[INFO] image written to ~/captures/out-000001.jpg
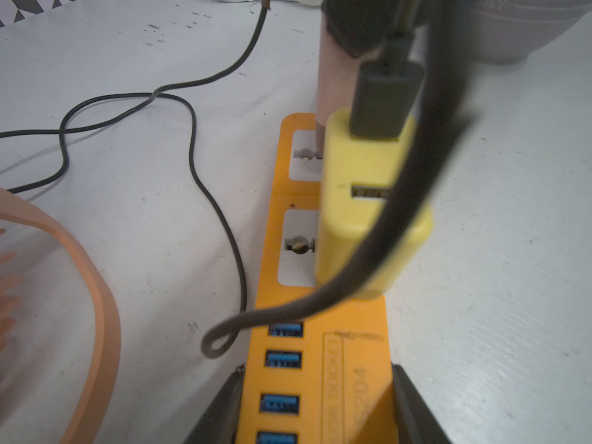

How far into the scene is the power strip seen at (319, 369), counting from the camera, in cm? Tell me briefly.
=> Somewhere near 8.3 centimeters.
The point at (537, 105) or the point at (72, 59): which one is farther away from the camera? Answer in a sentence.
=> The more distant is the point at (72, 59).
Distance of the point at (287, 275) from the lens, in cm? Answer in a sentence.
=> The camera is 10.6 centimeters from the point at (287, 275).
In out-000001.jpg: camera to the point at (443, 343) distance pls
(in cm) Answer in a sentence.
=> I'd estimate 12.0 centimeters.
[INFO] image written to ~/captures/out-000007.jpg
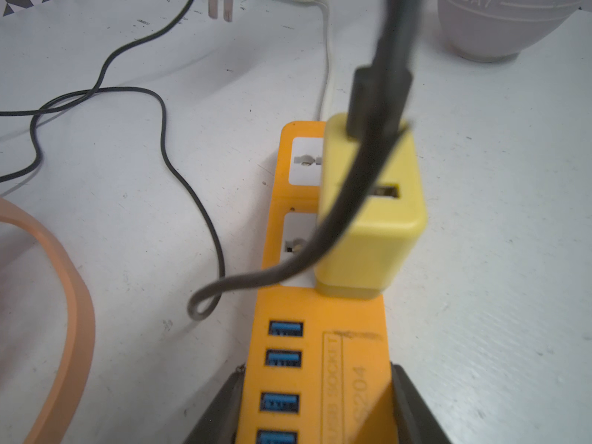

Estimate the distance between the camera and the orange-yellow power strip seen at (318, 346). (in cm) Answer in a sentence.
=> I'd estimate 8.7 centimeters.
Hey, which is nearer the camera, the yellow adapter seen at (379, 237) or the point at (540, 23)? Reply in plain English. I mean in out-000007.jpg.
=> The yellow adapter seen at (379, 237), by the look of it.
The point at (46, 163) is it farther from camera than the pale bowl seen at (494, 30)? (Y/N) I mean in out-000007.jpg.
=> N
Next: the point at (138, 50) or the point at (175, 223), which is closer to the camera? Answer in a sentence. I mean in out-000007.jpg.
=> That's the point at (175, 223).
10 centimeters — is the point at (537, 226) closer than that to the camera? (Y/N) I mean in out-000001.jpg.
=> N
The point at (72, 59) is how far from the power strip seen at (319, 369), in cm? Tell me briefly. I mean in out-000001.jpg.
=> 36.4 centimeters or so.
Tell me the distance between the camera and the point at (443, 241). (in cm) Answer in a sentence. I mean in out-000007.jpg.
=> It's 14.8 centimeters away.
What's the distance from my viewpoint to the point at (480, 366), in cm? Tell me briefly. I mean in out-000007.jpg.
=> 11.6 centimeters or so.
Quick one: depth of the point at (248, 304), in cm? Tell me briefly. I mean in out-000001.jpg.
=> 12.6 centimeters, roughly.
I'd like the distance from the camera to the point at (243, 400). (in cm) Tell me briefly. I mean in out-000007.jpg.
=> Roughly 7.8 centimeters.
